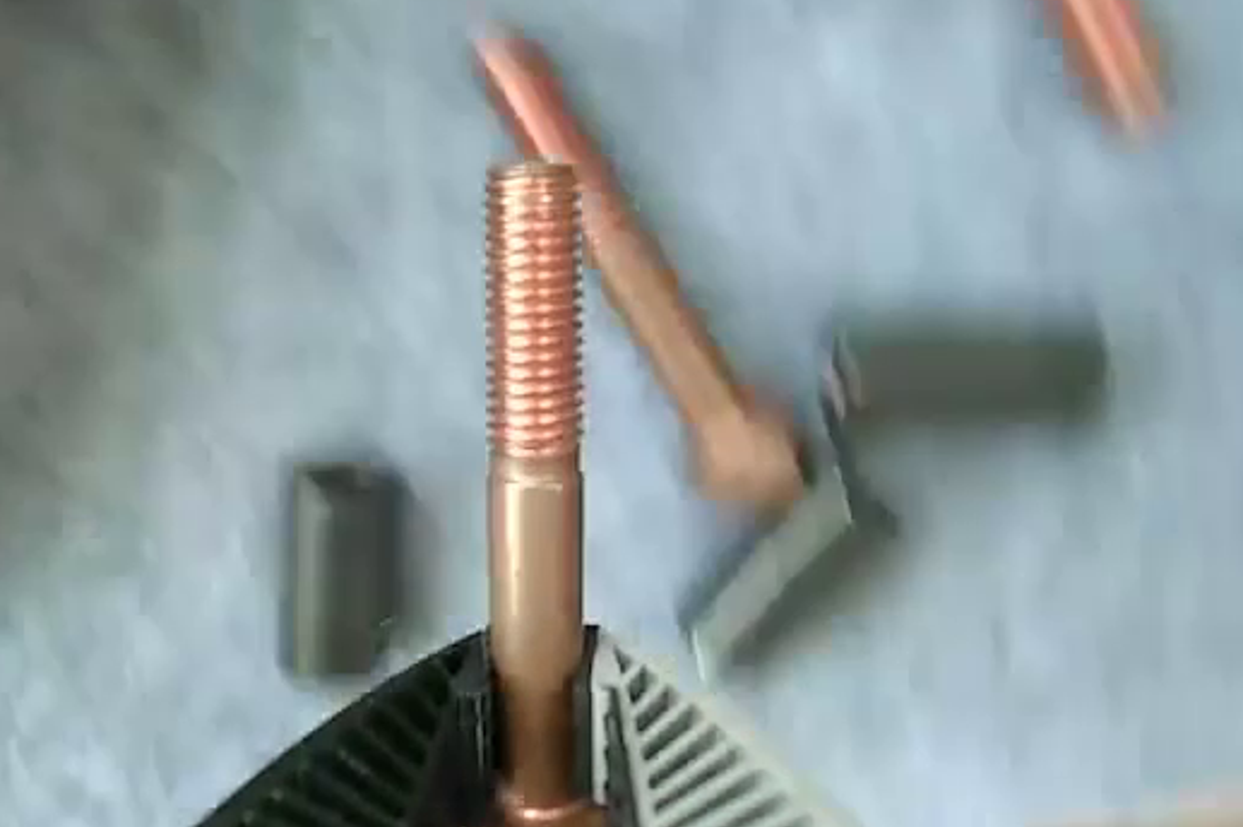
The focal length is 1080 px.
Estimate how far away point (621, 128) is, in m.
0.151
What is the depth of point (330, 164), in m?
0.155
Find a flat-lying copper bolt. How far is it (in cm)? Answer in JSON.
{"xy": [746, 445], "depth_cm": 15.4}
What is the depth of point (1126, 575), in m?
0.169
